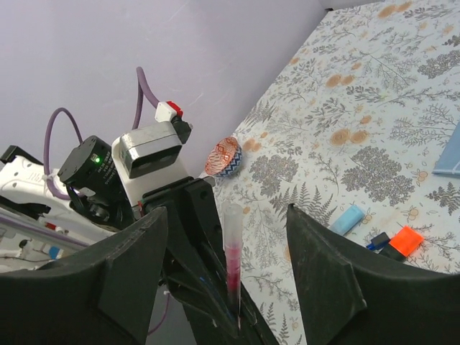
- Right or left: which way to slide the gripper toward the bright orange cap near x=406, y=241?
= right
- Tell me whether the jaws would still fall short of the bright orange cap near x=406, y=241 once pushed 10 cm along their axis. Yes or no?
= no
